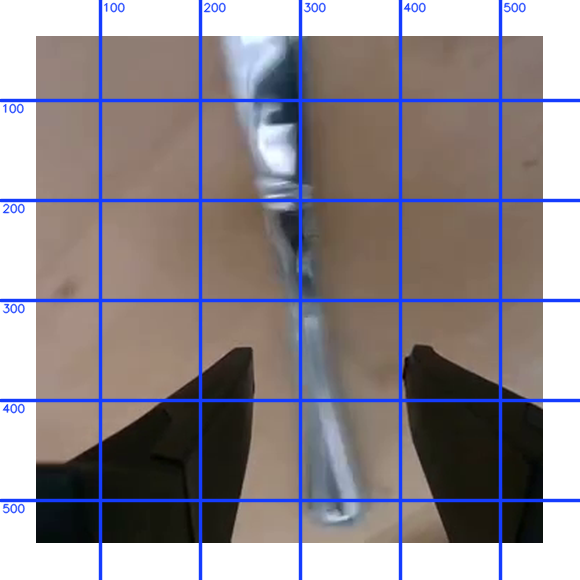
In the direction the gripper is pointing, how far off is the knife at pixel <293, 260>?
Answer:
1 inch
